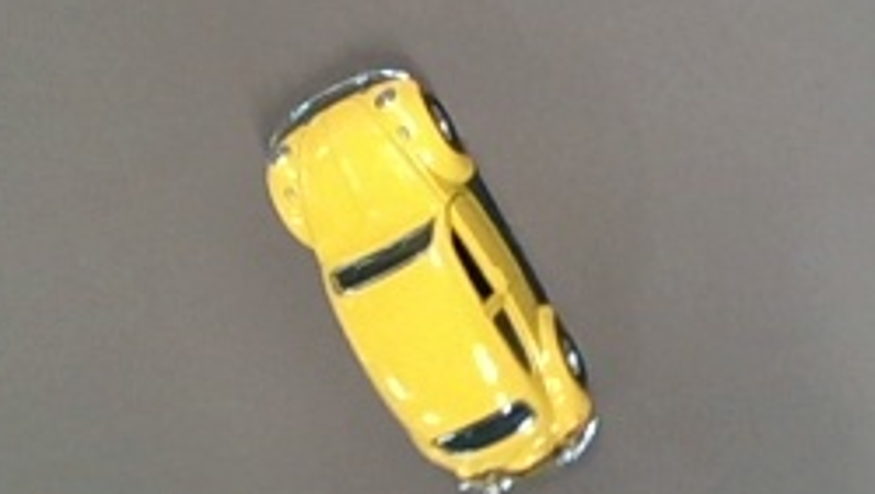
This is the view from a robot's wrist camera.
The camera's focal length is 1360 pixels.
Point to the car, then give the depth in centimetres. Return JSON.
Answer:
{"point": [428, 320], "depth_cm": 31.9}
